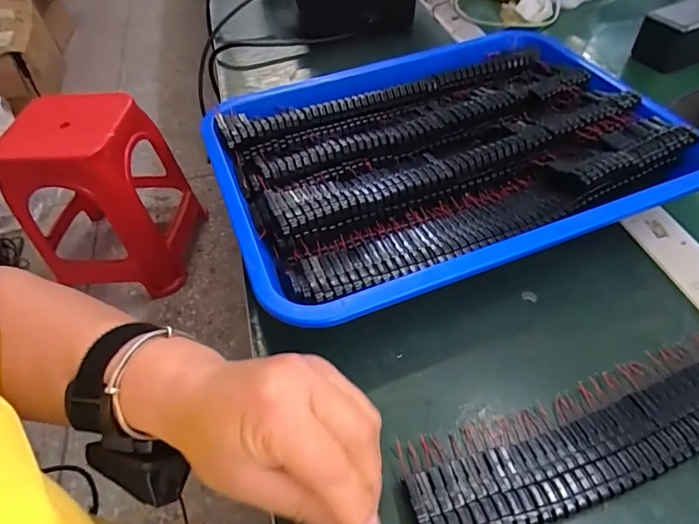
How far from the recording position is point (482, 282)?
1.102 feet

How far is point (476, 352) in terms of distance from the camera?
0.988 feet

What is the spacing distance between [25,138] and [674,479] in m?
1.348

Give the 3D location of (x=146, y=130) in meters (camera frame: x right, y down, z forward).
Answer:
(-0.531, -0.344, 1.220)

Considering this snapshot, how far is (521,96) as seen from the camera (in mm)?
405

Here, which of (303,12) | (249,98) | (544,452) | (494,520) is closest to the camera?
(494,520)

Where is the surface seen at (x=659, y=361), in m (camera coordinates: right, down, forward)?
(0.191, 0.061, 0.291)

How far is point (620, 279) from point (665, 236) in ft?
0.207

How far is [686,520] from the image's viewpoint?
0.238m

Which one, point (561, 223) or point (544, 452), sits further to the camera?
point (561, 223)

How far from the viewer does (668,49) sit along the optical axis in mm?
501

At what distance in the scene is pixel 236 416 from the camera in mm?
212

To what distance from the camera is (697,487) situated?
0.248 meters

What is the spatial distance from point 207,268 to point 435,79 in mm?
1112

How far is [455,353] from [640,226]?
7.50 inches

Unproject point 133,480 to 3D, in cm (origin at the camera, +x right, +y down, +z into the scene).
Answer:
(-13.5, 13.7, 29.8)

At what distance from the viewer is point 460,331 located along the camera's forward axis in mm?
309

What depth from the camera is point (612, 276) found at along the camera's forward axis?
0.336 meters

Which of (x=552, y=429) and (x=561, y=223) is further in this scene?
(x=561, y=223)

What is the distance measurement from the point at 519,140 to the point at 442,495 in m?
0.256

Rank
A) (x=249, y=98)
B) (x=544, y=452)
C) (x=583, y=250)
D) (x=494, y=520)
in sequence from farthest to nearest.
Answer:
(x=249, y=98)
(x=583, y=250)
(x=544, y=452)
(x=494, y=520)

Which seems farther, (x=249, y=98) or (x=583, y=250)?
(x=249, y=98)

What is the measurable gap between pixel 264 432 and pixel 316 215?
16.0 centimetres
